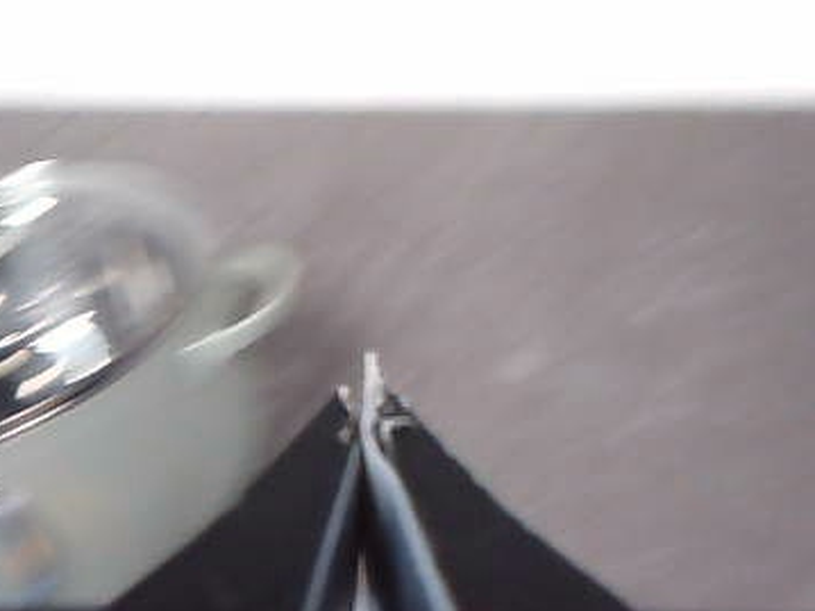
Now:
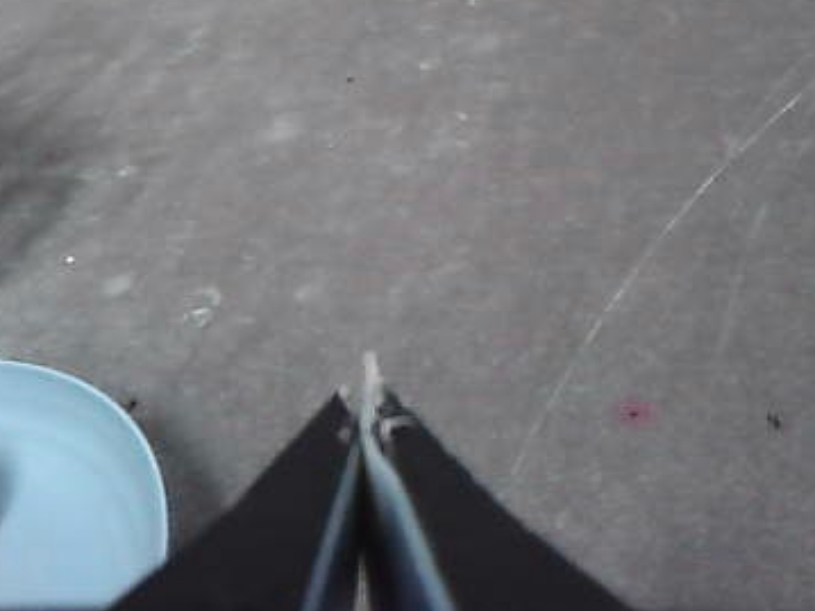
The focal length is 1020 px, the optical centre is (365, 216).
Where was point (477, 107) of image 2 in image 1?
[696, 376]
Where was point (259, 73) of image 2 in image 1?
[504, 295]
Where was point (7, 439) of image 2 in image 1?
out of view
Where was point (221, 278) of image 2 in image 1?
hidden
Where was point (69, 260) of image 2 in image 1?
hidden
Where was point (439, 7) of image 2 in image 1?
[664, 243]
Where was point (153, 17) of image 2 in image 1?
[408, 207]
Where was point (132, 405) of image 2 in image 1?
out of view
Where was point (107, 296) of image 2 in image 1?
hidden
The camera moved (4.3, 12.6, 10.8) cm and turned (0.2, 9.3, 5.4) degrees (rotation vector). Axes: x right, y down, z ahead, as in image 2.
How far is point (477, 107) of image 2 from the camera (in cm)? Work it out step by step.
In image 1: (696, 376)
Lens distortion: small
Corrected for the turn = (696, 376) rotated by (-0.2, -9.3, -5.4) degrees = (534, 350)
Parallax in y = 350 − 107 = 243 px
Pixels from centre = 350 − 216 = 134 px
Depth = (focal length × move down − pixels from centre × move ahead) / parallax = (1020 × 12.6 − 134 × 10.8) / 243 = (12852 − 1447.2) / 243 = 11404.8 / 243 = 46.9 cm
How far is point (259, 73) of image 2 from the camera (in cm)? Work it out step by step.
In image 1: (504, 295)
Lens distortion: small
Corrected for the turn = (504, 295) rotated by (-0.2, -9.3, -5.4) degrees = (345, 292)
Parallax in y = 292 − 73 = 219 px
Pixels from centre = 292 − 216 = 76 px
Depth = (focal length × move down − pixels from centre × move ahead) / parallax = (1020 × 12.6 − 76 × 10.8) / 219 = (12852 − 820.8) / 219 = 12031.2 / 219 = 54.9 cm
